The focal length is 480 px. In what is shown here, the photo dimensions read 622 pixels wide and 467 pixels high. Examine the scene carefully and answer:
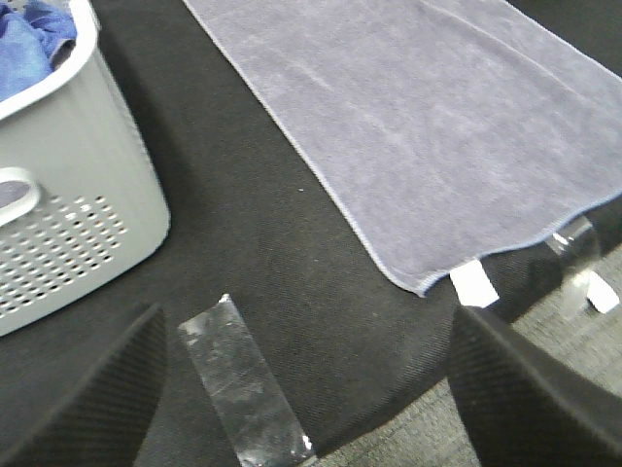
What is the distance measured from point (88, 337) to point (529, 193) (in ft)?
1.24

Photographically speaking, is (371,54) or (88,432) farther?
(371,54)

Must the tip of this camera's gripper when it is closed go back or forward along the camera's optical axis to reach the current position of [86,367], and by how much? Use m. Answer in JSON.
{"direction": "back", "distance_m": 0.036}

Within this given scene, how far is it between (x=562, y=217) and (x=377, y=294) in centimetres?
17.0

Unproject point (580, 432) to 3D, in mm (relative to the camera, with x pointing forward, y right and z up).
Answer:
(69, 39, -31)

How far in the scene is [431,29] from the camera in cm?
54.8

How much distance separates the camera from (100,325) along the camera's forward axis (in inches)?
14.68

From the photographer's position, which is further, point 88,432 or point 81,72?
point 81,72

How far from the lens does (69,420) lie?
74mm

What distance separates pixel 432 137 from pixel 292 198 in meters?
0.15

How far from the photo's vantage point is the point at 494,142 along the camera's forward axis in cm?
45.1

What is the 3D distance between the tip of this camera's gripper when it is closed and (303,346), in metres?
0.24

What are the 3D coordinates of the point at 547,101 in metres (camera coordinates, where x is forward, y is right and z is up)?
(0.476, 0.235, 0.109)

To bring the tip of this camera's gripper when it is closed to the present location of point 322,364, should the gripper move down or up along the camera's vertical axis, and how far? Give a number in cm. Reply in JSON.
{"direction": "down", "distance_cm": 7.8}

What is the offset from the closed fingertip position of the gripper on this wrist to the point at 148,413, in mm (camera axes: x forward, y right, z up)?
(-12, -36, -13)

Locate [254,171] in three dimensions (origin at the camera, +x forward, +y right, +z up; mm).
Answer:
(448, -52, 38)

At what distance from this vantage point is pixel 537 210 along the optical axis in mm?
407

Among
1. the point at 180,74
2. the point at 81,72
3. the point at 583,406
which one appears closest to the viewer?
the point at 583,406

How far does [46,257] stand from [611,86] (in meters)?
0.53

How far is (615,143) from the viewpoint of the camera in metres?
0.44

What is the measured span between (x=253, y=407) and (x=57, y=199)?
0.613 feet

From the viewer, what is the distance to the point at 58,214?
0.30m

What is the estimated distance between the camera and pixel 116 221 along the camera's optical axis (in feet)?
1.13

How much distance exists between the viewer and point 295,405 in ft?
1.09

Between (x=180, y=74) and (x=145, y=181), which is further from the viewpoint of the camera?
(x=180, y=74)

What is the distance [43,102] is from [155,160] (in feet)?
0.72

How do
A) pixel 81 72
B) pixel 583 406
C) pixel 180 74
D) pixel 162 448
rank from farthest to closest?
pixel 180 74
pixel 162 448
pixel 81 72
pixel 583 406
